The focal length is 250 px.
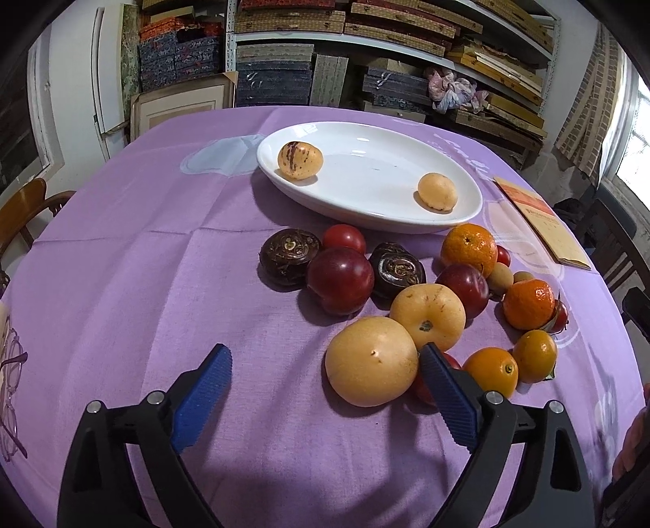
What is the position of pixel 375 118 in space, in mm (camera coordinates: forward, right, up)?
(532, 124, 399)

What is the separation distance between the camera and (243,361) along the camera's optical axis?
131mm

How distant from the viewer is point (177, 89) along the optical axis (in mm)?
859

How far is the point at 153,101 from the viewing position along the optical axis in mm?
843

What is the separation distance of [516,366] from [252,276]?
17.9cm

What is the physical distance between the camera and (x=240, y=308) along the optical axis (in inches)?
6.05

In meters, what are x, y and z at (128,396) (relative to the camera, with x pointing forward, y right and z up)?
(0.102, -0.119, -0.072)

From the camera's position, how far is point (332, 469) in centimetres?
9.7

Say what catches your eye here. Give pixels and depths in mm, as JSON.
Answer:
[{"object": "white oval ceramic dish", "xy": [365, 163], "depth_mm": 300}, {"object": "big pale yellow fruit", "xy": [372, 361], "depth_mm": 103}]

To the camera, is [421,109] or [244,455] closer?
[244,455]

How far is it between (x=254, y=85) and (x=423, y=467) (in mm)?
1471

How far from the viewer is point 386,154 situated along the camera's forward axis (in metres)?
0.327

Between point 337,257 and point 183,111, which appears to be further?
point 183,111

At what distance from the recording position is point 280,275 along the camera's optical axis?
0.158 meters

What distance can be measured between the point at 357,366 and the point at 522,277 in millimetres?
185

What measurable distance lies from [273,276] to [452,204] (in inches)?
7.70

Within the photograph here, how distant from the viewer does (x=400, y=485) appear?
91 millimetres

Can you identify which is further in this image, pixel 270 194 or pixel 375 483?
pixel 270 194
